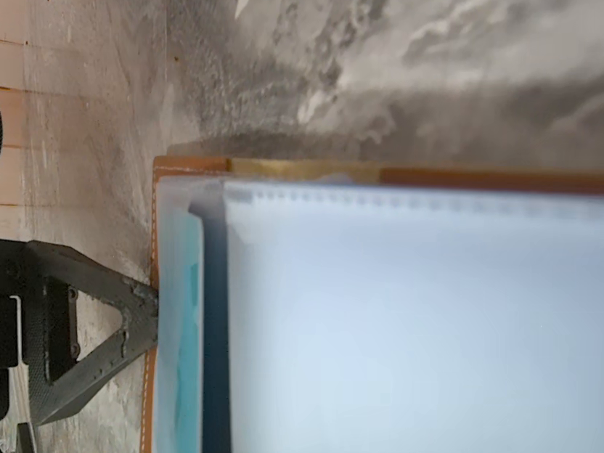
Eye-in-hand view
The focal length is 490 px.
What distance is pixel (270, 130) from the camera at? (Unit: cm) Don't use digits.
Answer:
eleven centimetres
Which has the larger depth value, pixel (239, 436) or pixel (221, 74)?
Answer:
pixel (221, 74)
Depth-wise, pixel (313, 103) or pixel (12, 213): which comes first?
Answer:
pixel (313, 103)
I need to know: is pixel (409, 147) over 5 centimetres from the camera? Return a boolean.
Answer:
true
camera to pixel (194, 151) distance pls
(Unit: cm) Don't use digits.
Answer:
thirteen centimetres
If you measured straight from pixel (239, 436) to pixel (221, 74) with a ruler, what would you get? (Unit: cm) Don't use digits.
Answer:
eight centimetres
